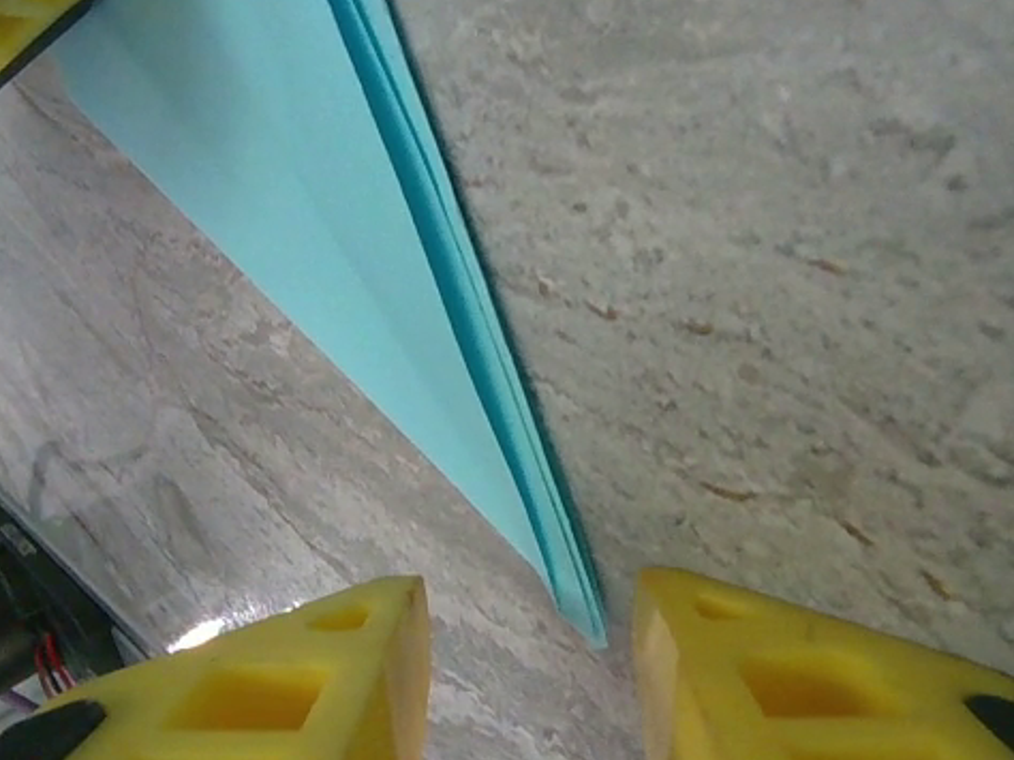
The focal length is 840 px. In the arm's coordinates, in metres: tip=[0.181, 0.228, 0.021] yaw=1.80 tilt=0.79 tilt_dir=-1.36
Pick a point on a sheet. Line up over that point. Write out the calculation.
Sheet: pixel (298, 198)
Going straight down, the gripper lands at: (582, 573)
Offset right in the picture ≈ -0.050 m
Offset up in the picture ≈ 0.036 m
Picture right, in the arm's axes = (cos(yaw), sin(yaw)) = (cos(1.80), sin(1.80)) = (-0.227, 0.974)
Picture up, in the arm's axes = (-sin(yaw), cos(yaw)) = (-0.974, -0.227)
Move = offset right × picture right + offset up × picture up = -0.050 × (-0.227, 0.974) + 0.036 × (-0.974, -0.227) = (-0.024, -0.057) m
New position = tip + move = (0.181, 0.228) + (-0.024, -0.057) = (0.157, 0.171) m
Length of the move = √((-0.024)² + (-0.057)²) = 0.062 m
Lined up to begin with (within 0.02 m)? 0.062 ≥ 0.02, so no
